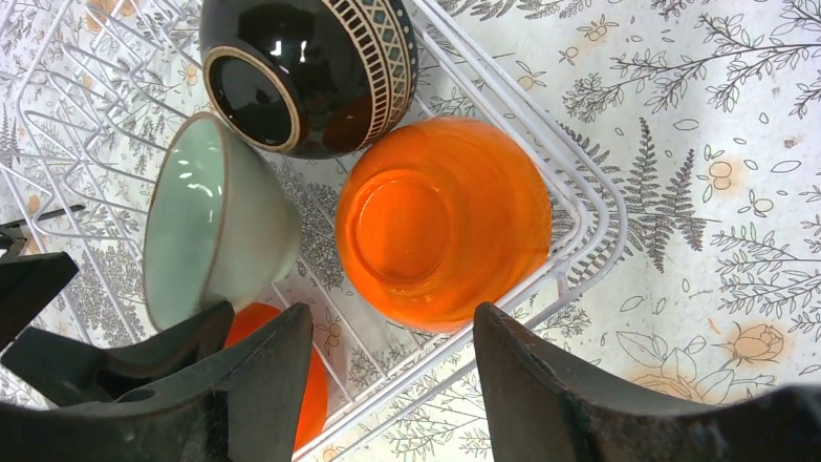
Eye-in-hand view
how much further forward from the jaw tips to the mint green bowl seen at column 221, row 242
5.7 cm in the pointing direction.
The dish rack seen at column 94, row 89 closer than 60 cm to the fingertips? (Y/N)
Y
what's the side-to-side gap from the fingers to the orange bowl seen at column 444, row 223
Looks like 2.2 cm right.
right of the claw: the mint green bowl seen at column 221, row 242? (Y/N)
N
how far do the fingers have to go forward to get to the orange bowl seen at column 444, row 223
Looks like 5.4 cm.
